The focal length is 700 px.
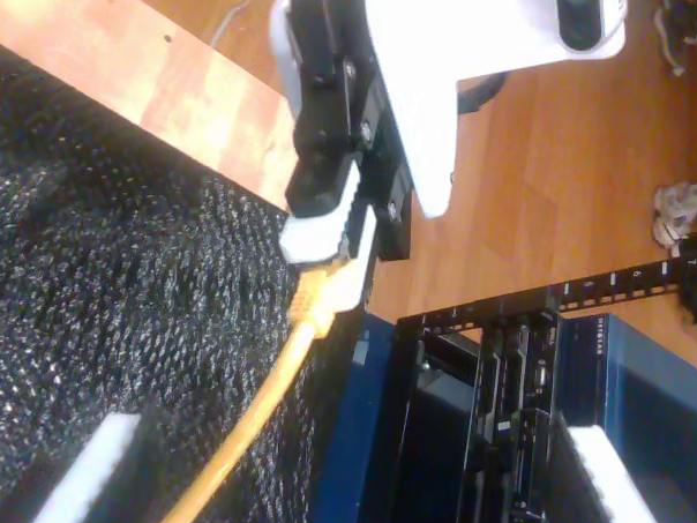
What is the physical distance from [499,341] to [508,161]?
5.791 ft

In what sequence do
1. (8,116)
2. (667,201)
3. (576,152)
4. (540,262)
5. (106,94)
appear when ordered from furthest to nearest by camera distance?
(667,201)
(576,152)
(540,262)
(106,94)
(8,116)

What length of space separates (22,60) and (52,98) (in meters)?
0.03

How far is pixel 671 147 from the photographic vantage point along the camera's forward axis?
306.0 centimetres

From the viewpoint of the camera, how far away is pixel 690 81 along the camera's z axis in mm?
3307

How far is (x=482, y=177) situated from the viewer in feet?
7.29

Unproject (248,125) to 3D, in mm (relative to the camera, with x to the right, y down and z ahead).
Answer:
(-110, -150, 775)

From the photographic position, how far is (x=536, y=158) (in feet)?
7.95

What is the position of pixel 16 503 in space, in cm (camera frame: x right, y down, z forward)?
(-22.0, 16.1, 47.4)

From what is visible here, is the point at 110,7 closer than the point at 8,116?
No

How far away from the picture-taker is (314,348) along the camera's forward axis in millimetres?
648

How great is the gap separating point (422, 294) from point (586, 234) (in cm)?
89.1

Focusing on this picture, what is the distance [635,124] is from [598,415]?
8.698ft

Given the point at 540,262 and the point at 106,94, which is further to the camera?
the point at 540,262

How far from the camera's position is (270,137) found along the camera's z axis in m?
0.79

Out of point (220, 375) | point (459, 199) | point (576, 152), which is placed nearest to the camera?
point (220, 375)

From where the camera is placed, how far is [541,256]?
7.678 feet

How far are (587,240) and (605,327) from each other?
206.9cm

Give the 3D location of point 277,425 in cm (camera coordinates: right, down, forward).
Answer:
(-6.1, 14.1, 60.9)

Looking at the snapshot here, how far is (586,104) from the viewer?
8.882ft

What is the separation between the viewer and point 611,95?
9.291ft

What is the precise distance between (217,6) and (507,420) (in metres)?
1.54

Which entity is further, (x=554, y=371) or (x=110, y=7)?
(x=110, y=7)
